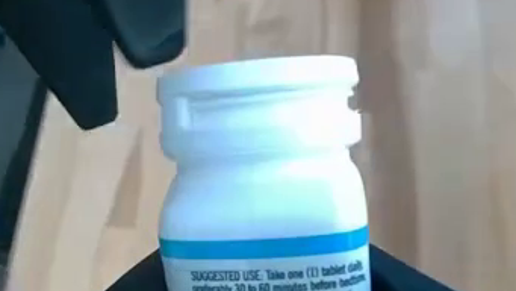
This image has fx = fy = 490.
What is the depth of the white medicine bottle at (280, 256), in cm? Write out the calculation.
Actual span ≈ 3.5 cm
Opposite edges: (162, 262), (367, 252)
Span in the image = sqrt((367 - 162)^2 + (262 - 252)^2) = 205 px
Depth = focal length * actual span / span in the image = 490 * 3.5 / 205 = 8.4 cm
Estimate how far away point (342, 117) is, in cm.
8.4
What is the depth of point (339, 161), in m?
0.084
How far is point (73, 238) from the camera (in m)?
0.501
